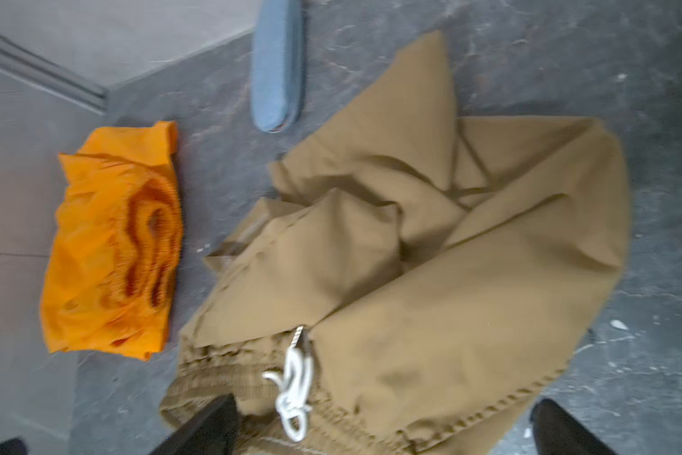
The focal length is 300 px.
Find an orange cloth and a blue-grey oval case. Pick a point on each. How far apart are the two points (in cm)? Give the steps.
Orange cloth: pixel (117, 246), depth ≈ 39.4 cm
Blue-grey oval case: pixel (279, 34), depth ≈ 33.8 cm
Difference in the image plane ≈ 32.0 cm
Depth difference = 39.4 − 33.8 = 5.6 cm
Distance = √(difference in the image plane² + depth difference²) = √(32.0² + 5.6²) = 32.5 cm
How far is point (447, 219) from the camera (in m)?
0.258
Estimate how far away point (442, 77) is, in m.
0.253
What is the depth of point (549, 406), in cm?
8.4
